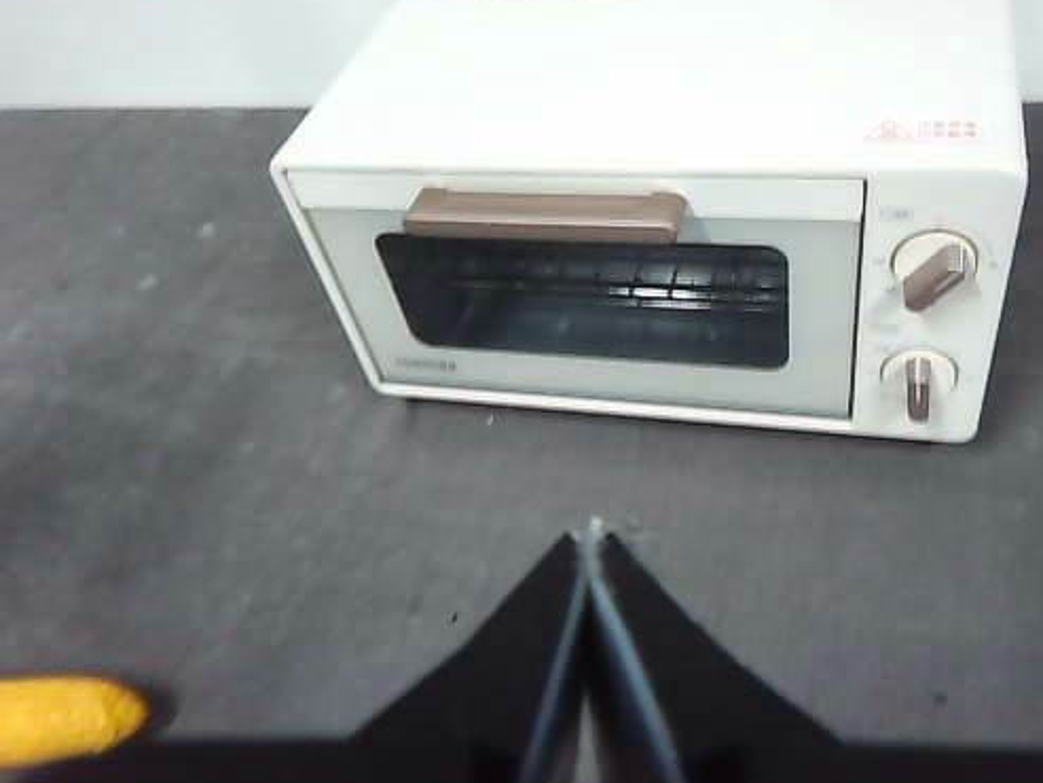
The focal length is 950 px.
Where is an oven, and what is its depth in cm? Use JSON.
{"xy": [661, 208], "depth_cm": 43.1}
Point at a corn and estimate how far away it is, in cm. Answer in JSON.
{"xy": [15, 724], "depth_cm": 46.5}
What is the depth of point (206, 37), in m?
0.901
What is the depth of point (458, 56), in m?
0.533
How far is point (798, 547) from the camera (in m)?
0.513
